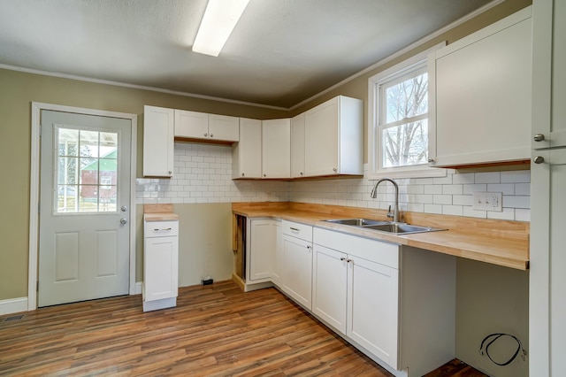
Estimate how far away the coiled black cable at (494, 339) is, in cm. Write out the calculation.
Endpoints: (478, 351), (526, 351)
Physical span ≈ 30.1 cm
Span in pixels = 526 - 478 = 48 px
Focal length ≈ 280 px
Distance = focal length · physical span / span in pixels = 280 · 30.1 / 48 = 175.6 cm
